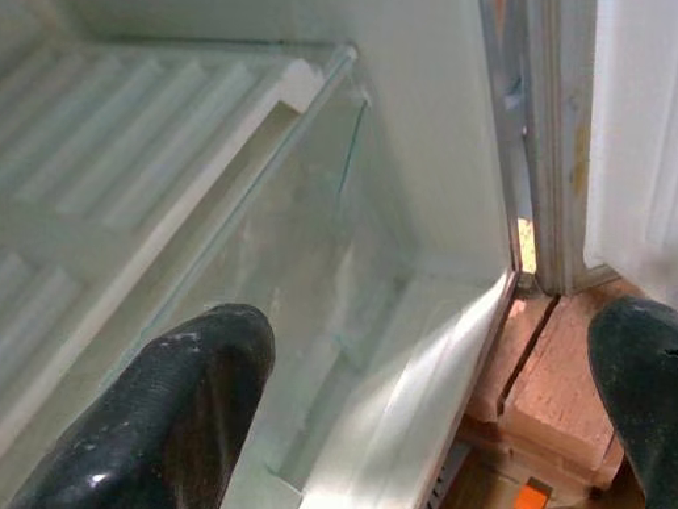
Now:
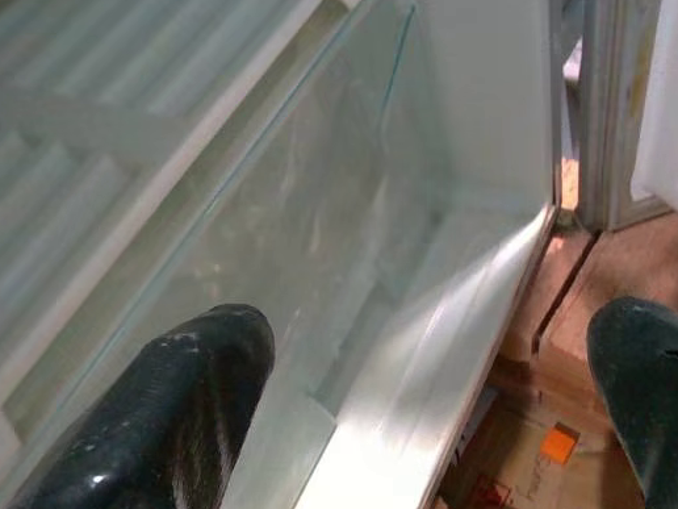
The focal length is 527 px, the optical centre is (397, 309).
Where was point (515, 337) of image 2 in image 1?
[480, 400]
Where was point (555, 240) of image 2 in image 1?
[517, 302]
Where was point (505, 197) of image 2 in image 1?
[465, 265]
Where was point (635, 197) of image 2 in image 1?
[588, 265]
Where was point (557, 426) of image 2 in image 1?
[530, 482]
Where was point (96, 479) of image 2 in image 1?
on the gripper
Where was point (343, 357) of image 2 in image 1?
[308, 429]
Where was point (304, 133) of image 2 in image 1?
[259, 227]
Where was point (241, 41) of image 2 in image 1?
[194, 150]
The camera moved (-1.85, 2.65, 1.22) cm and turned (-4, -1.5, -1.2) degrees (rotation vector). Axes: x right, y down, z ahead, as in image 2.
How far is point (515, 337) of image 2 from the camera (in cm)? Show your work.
In image 1: (480, 400)
Lens distortion: small
Corrected for the turn = (480, 400) rotated by (4, 1.5, 1.2) degrees = (492, 365)
Shift in y = 365 − 337 = 28 px
Pixels from centre = 365 − 309 = 56 px
Depth = (focal length × move down − pixels from centre × move ahead) / shift = (527 × 2.65 − 56 × 1.22) / 28 = (1396.55 − 68.32) / 28 = 1328.23 / 28 = 47.4 cm
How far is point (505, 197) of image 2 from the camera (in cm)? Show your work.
In image 1: (465, 265)
Lens distortion: small
Corrected for the turn = (465, 265) rotated by (4, 1.5, 1.2) degrees = (481, 229)
Shift in y = 229 − 197 = 32 px
Pixels from centre = 229 − 309 = -80 px
Depth = (focal length × move down − pixels from centre × move ahead) / shift = (527 × 2.65 − (-80) × 1.22) / 32 = (1396.55 − (-97.6)) / 32 = 1494.15 / 32 = 46.7 cm
